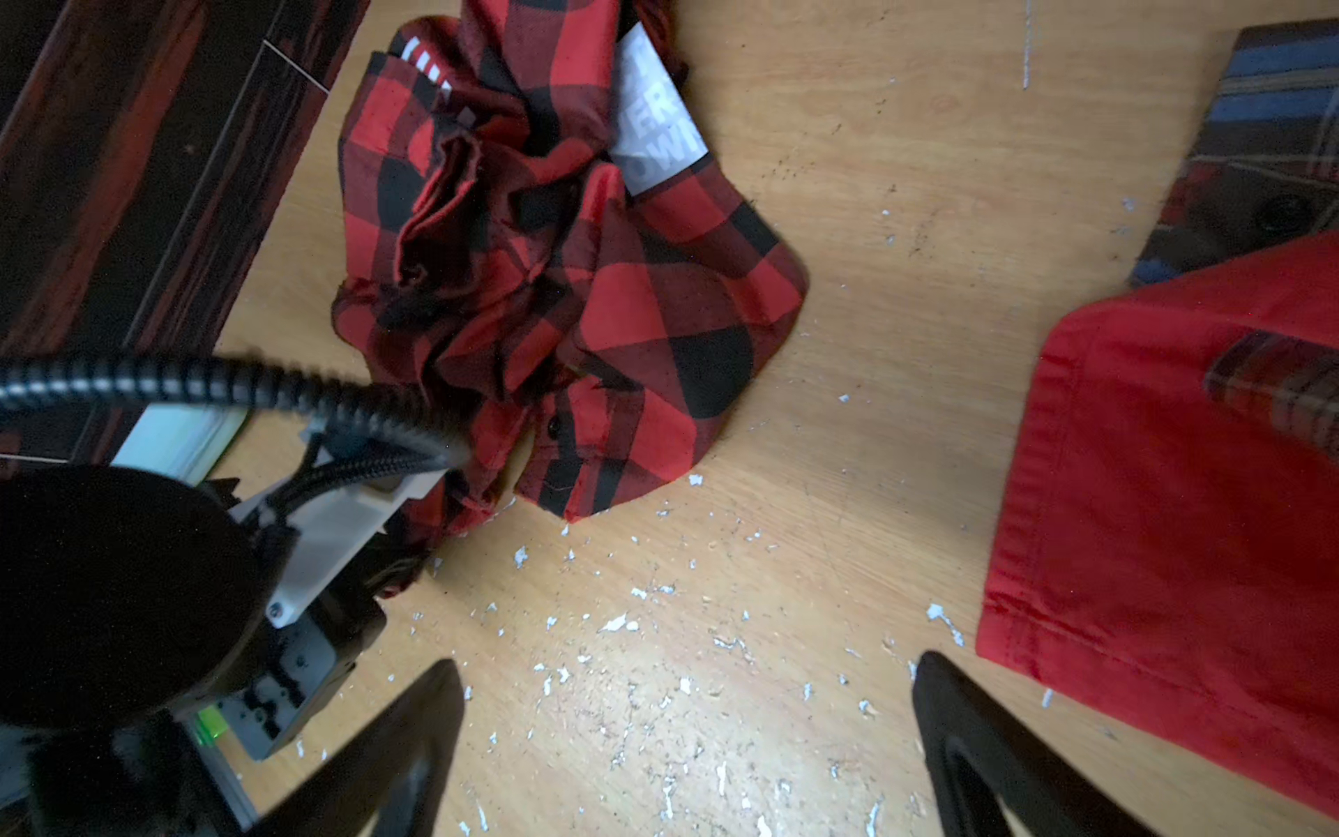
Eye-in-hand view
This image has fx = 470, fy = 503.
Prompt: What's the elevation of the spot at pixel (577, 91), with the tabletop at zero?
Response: 59 mm

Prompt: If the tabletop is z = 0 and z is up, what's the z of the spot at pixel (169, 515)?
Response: 168 mm

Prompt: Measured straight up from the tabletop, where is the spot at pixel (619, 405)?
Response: 18 mm

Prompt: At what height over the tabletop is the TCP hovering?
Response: 130 mm

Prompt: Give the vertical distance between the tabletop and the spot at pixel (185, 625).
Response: 165 mm

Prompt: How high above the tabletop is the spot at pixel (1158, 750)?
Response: 0 mm

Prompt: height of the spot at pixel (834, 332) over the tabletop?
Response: 0 mm

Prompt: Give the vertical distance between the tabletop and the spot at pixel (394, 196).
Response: 87 mm

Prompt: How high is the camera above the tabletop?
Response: 225 mm

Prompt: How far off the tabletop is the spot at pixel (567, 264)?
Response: 50 mm

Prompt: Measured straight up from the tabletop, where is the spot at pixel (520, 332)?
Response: 43 mm

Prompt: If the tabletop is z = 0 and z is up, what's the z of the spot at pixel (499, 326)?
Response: 49 mm

